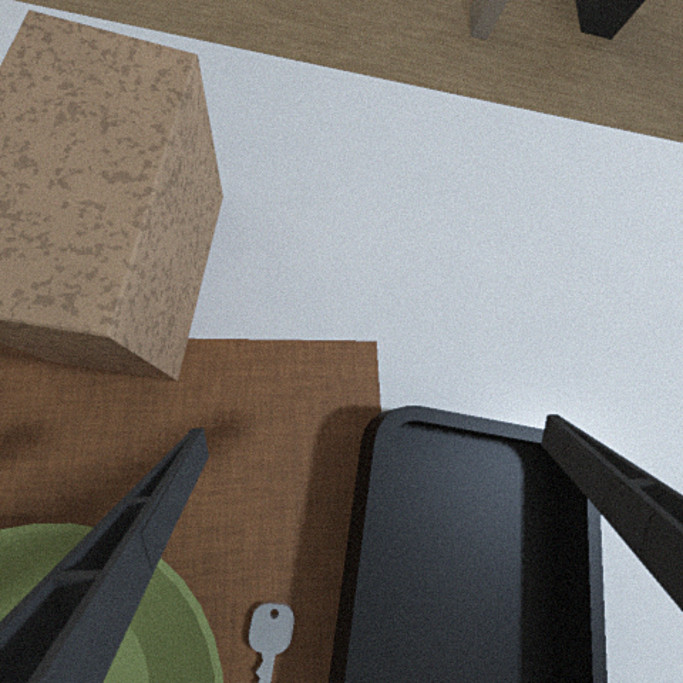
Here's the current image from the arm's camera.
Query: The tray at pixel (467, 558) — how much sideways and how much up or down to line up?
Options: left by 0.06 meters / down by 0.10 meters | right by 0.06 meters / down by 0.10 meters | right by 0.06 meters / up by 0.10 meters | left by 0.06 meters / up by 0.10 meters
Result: right by 0.06 meters / down by 0.10 meters
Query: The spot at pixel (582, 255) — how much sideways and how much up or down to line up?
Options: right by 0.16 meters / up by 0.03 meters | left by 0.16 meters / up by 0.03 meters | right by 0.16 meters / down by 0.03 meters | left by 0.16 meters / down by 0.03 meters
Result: right by 0.16 meters / up by 0.03 meters
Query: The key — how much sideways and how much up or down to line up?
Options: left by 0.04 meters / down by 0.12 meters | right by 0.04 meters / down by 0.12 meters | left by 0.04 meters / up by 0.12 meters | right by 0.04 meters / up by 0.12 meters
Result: left by 0.04 meters / down by 0.12 meters
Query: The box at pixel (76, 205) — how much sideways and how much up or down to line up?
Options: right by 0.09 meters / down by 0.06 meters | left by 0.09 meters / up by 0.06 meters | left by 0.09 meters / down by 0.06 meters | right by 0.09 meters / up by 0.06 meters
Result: left by 0.09 meters / up by 0.06 meters
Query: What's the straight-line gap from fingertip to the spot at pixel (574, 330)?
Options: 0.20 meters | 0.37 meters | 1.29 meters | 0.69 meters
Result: 0.20 meters
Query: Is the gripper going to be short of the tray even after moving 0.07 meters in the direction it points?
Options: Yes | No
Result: No
